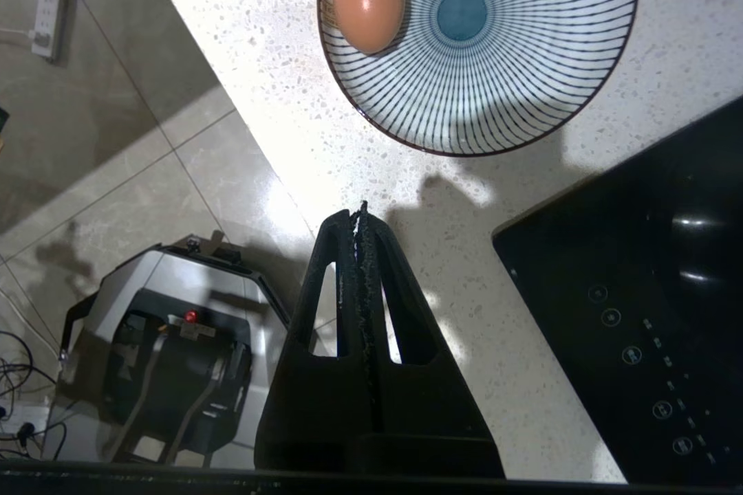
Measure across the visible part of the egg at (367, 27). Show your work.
Real span ≈ 3.5 cm
Opposite edges: (338, 27), (399, 27)
Span in pixels = 399 - 338 = 61 px
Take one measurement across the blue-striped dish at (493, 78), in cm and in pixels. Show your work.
Real span ≈ 16.0 cm
Opposite edges: (335, 78), (607, 78)
Span in pixels = 607 - 335 = 272 px
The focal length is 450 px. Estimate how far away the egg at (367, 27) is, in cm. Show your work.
Distance from the camera = focal length · real span / span in pixels = 450 · 3.5 / 61 = 25.8 cm
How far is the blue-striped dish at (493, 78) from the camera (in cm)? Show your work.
Distance from the camera = focal length · real span / span in pixels = 450 · 16.0 / 272 = 26.5 cm
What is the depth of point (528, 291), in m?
0.278
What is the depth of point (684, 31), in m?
0.255
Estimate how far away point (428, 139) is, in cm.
27.1
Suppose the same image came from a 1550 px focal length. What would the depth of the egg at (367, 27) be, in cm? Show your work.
Distance from the camera = focal length · real span / span in pixels = 1550 · 3.5 / 61 = 88.9 cm
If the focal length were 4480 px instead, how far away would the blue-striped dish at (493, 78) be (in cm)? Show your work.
Distance from the camera = focal length · real span / span in pixels = 4480 · 16.0 / 272 = 263.5 cm
